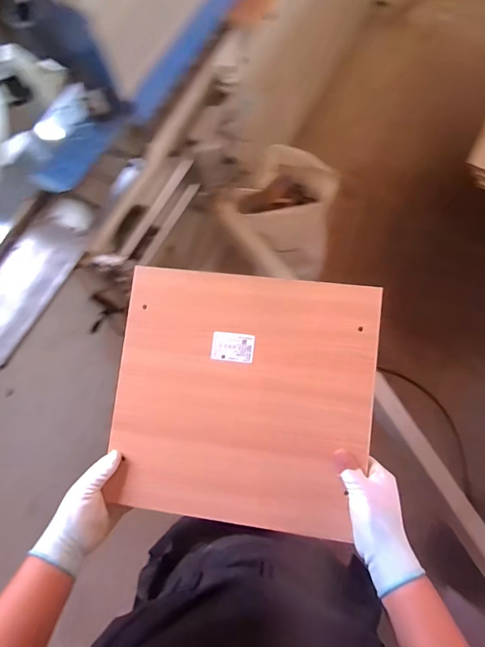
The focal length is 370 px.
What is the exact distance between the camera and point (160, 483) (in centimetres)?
52.8

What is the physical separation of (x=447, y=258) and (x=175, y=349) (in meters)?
1.417

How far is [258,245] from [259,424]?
0.542 metres

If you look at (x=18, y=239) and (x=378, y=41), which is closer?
(x=18, y=239)

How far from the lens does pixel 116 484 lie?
53.0 cm

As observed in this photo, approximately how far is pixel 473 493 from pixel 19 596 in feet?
4.933

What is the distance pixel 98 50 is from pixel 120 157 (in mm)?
209

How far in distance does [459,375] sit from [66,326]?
1.614m

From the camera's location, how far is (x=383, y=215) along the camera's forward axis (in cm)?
168.6

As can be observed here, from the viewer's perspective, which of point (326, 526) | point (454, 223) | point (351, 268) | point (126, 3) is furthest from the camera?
point (351, 268)

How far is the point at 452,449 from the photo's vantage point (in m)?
1.484

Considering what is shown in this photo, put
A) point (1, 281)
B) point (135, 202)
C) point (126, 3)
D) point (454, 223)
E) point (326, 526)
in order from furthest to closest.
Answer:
point (454, 223), point (135, 202), point (1, 281), point (126, 3), point (326, 526)

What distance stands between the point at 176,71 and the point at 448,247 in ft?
4.169

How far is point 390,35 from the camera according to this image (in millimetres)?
1878

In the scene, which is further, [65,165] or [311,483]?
[65,165]

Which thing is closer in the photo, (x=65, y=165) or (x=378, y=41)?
(x=65, y=165)

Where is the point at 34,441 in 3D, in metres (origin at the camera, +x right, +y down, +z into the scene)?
(-0.862, 0.491, 1.547)

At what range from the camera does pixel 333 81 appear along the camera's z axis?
6.129ft

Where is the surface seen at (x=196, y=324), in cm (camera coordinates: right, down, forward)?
(-6.7, 0.1, 53.9)

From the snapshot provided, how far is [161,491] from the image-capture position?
1.732ft

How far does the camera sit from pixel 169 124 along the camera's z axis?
0.801 metres

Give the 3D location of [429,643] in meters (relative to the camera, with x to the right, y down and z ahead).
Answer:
(0.196, 0.335, 0.390)

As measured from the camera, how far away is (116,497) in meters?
0.529
